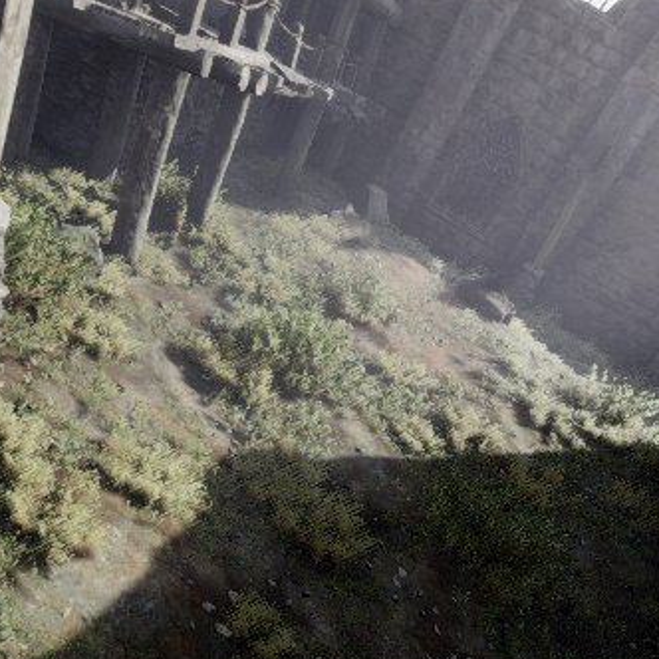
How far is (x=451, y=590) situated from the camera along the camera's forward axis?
642 cm

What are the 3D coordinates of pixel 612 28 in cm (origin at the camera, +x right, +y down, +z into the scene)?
(726, -767, 1945)

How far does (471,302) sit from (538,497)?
6551 mm

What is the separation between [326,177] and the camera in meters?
19.5

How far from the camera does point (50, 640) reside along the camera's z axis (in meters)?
3.14

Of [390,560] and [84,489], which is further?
[390,560]

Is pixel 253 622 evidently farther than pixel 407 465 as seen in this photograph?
No

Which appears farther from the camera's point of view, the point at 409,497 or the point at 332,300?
the point at 332,300

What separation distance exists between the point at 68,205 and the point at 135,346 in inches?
125

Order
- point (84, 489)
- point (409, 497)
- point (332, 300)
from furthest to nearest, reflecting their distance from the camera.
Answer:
1. point (332, 300)
2. point (409, 497)
3. point (84, 489)

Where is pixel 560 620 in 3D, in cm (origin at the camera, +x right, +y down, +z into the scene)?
(248, 318, 684)

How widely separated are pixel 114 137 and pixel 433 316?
6.77 m

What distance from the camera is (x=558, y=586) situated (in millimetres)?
7146

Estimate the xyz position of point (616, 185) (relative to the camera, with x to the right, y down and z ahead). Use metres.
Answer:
(7.95, -3.83, 20.18)

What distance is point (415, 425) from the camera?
29.0ft

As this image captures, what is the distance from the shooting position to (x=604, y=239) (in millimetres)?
20592

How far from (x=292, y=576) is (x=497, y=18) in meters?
18.2

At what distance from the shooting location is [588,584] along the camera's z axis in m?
7.51

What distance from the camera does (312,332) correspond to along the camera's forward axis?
30.0 feet

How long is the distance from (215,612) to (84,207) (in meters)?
7.13

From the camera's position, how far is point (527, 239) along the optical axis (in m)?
20.7

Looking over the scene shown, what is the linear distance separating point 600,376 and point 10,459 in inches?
630

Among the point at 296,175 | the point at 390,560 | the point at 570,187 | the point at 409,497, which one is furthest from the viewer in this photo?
the point at 570,187
